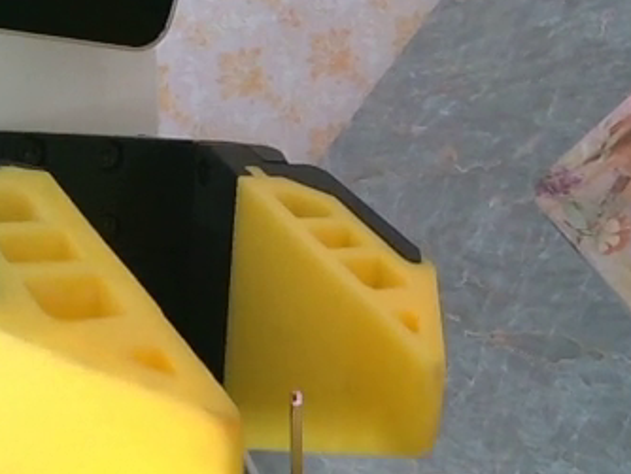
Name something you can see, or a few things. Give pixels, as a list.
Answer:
- key (297,454)

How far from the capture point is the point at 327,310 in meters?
0.126

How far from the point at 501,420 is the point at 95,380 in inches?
13.94

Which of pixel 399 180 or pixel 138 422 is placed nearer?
pixel 138 422

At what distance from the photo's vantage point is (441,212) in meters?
0.540

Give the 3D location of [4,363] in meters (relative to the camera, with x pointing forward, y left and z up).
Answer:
(0.083, 0.035, -0.014)

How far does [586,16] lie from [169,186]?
1.522ft

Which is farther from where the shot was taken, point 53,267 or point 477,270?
point 477,270

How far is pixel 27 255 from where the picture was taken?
10.1cm

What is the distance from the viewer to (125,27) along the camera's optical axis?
15.0cm

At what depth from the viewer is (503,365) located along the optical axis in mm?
422

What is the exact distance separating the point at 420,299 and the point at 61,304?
0.059 meters

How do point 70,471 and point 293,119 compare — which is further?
point 293,119

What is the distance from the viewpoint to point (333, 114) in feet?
2.529

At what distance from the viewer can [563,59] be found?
529 millimetres

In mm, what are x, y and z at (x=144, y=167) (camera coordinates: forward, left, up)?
(155, 36, 15)

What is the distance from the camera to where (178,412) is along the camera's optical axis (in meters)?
0.083

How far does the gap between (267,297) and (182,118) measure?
1.992 feet
